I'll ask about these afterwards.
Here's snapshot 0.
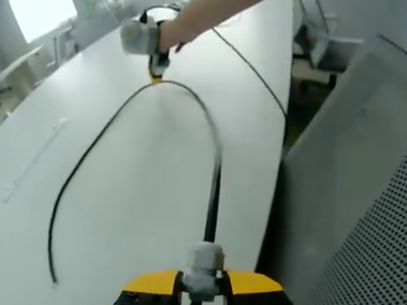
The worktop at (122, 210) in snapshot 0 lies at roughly 33.4 cm from the camera.
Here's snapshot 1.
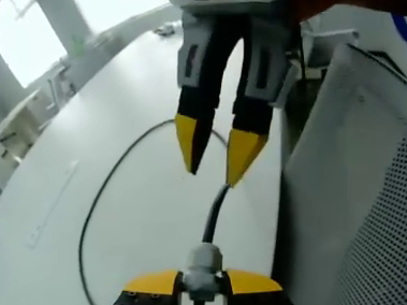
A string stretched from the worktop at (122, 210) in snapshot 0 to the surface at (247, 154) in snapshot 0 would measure 21.8 cm.
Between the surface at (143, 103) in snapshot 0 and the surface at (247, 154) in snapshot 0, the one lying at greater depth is the surface at (143, 103) in snapshot 0.
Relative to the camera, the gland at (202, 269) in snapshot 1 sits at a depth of 11.1 cm.
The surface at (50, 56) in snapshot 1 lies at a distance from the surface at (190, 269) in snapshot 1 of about 366.7 cm.
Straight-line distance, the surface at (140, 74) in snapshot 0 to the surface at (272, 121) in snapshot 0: 45.1 cm.
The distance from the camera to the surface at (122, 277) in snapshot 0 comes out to 25.7 cm.
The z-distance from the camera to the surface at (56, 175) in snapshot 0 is 42.0 cm.
